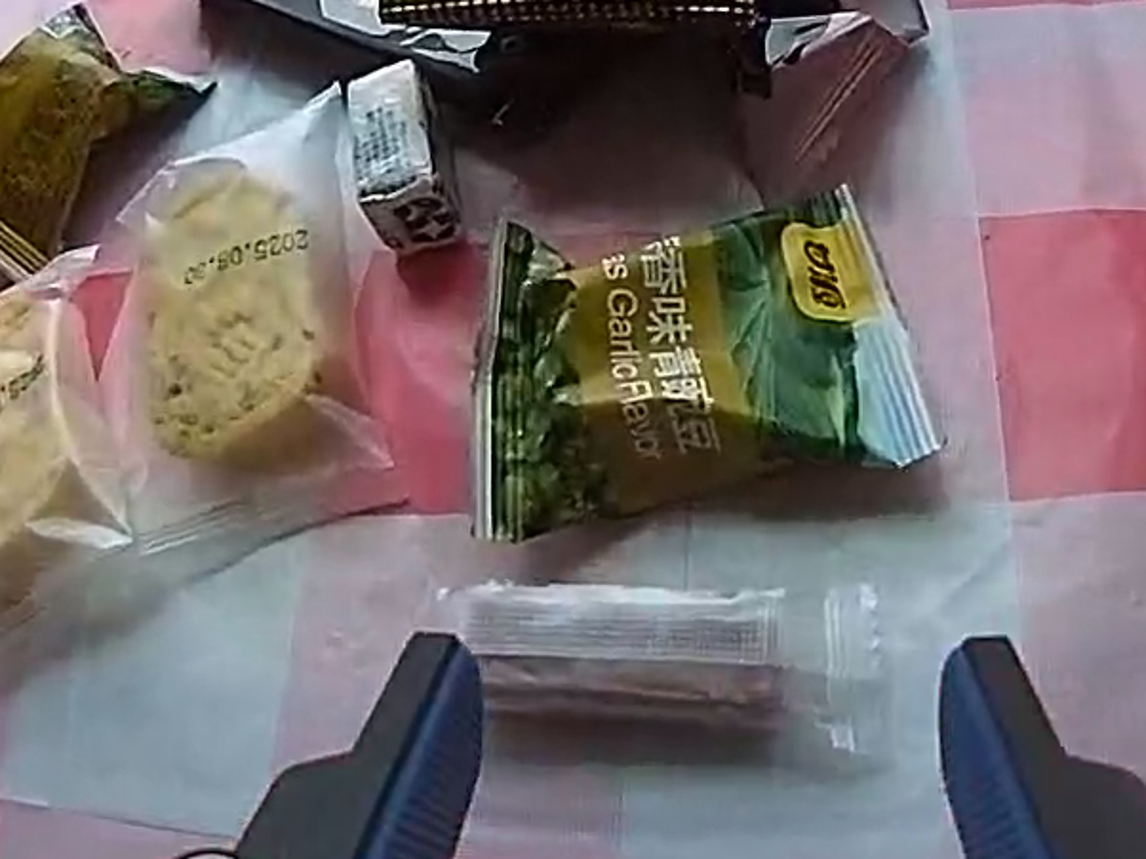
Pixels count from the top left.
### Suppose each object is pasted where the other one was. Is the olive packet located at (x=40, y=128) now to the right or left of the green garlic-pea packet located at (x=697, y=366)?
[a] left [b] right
[b] right

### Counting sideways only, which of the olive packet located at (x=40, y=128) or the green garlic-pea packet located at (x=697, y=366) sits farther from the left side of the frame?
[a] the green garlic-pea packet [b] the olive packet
[a] the green garlic-pea packet

